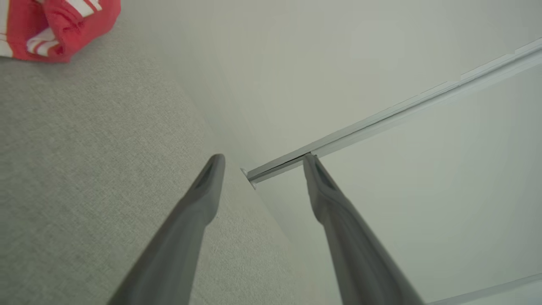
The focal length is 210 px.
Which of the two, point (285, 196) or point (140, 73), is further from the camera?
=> point (285, 196)
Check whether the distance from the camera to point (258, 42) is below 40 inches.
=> yes
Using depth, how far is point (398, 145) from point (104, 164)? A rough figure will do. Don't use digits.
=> thirty-one inches
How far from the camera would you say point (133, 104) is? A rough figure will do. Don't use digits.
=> ten inches
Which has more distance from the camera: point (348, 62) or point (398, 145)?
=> point (398, 145)
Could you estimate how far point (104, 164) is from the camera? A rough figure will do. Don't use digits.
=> seven inches
